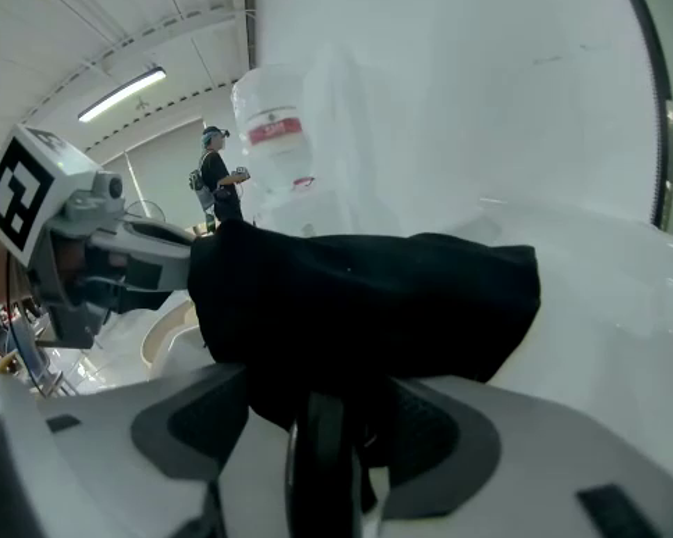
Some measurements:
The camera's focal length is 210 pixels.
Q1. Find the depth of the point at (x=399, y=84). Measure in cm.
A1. ~39.3 centimetres

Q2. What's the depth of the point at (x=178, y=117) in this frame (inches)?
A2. ~100.8 inches

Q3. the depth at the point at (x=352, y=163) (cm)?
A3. ~79.8 centimetres

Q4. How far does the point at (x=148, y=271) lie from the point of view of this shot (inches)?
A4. ~4.1 inches

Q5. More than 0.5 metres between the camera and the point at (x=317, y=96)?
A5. yes

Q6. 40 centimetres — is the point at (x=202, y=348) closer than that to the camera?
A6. yes

